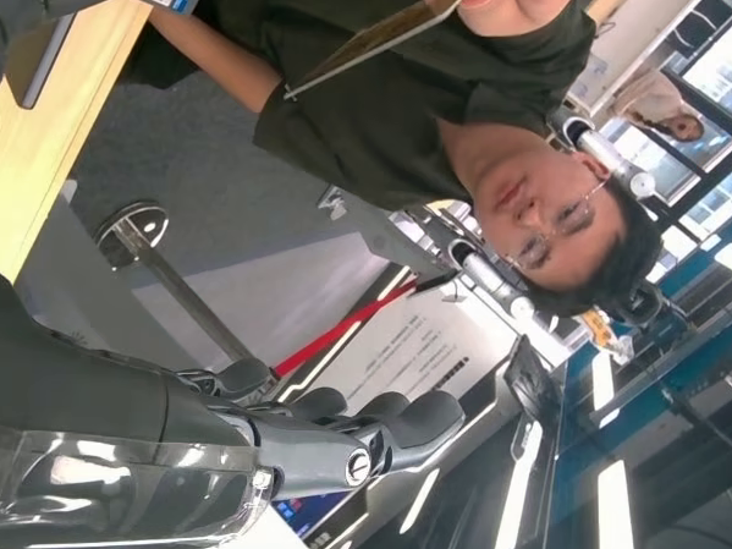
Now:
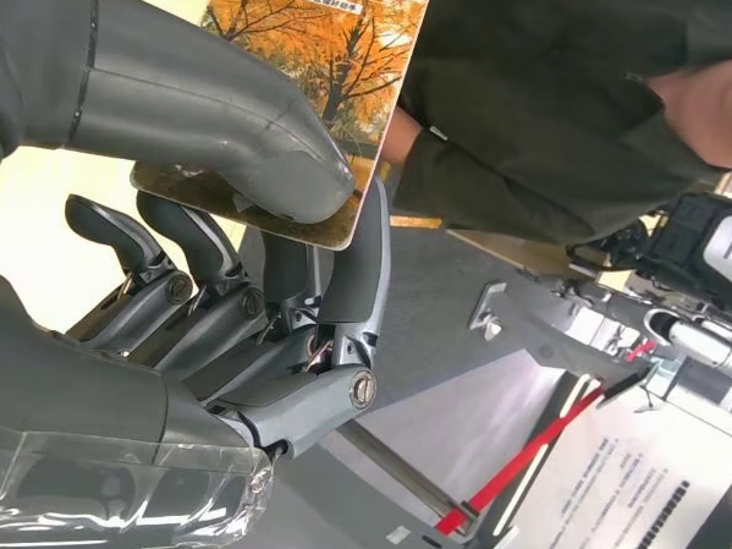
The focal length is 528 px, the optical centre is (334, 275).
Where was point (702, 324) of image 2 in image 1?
[489, 259]
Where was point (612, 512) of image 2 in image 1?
[406, 374]
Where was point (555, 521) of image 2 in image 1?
[360, 375]
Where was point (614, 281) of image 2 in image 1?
[436, 207]
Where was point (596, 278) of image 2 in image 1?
[424, 199]
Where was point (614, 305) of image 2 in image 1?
[431, 227]
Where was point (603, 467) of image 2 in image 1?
[408, 338]
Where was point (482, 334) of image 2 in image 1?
[328, 213]
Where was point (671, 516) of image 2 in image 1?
[448, 381]
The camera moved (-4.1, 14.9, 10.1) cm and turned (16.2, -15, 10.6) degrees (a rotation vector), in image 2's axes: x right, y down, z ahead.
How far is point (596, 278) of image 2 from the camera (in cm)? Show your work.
Same point in image 1: (424, 199)
Lens distortion: small
Corrected for the turn = (424, 199) rotated by (-16.2, 15, -10.6) degrees = (573, 319)
Parallax in y = 319 - 278 = 41 px
Pixels from centre = 319 - 275 = 44 px
Depth = (focal length * move down - pixels from centre * move ahead) / parallax = (528 * 14.9 - 44 * 10.1) / 41 = (7867.2 - 444.4) / 41 = 7422.8 / 41 = 181.0 cm
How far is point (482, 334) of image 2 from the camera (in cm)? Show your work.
Same point in image 1: (328, 213)
Lens distortion: small
Corrected for the turn = (328, 213) rotated by (-16.2, 15, -10.6) degrees = (472, 353)
Parallax in y = 353 - 334 = 19 px
Pixels from centre = 353 - 275 = 78 px
Depth = (focal length * move down - pixels from centre * move ahead) / parallax = (528 * 14.9 - 78 * 10.1) / 19 = (7867.2 - 787.8) / 19 = 7079.4 / 19 = 372.6 cm
